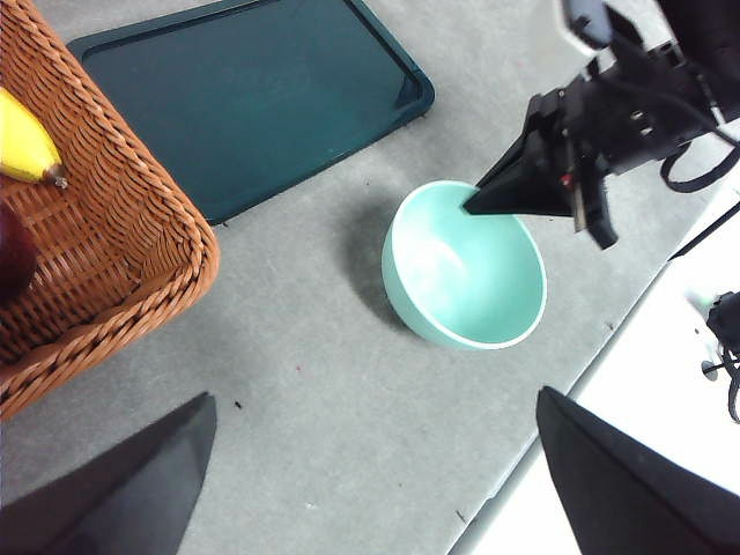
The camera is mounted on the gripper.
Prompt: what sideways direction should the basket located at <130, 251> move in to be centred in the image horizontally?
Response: Right.

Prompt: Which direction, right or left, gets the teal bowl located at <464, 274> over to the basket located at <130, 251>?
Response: Left.

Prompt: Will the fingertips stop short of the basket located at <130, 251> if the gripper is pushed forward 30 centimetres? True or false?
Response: False.

